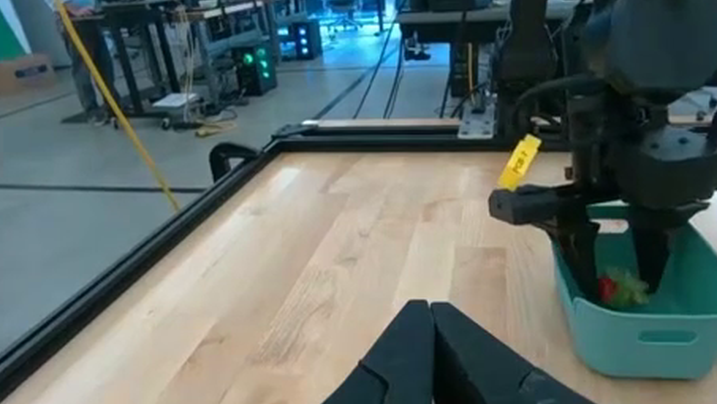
The range from the camera to the point at (78,306) is 44.2 centimetres.
In the comparison between the point at (273,202) and the point at (306,26), the closer to the camera is the point at (273,202).
A string stretched from the point at (45,127) to the point at (589,357) would measure 543.8 centimetres.
In this photo, of the point at (216,273) and the point at (11,279), the more distant one is the point at (11,279).
The 3D distance between the point at (78,306) and the point at (11,279) comes to 228.6 centimetres.
Of the point at (45,127) and the point at (589,357), the one nearer the lens is the point at (589,357).
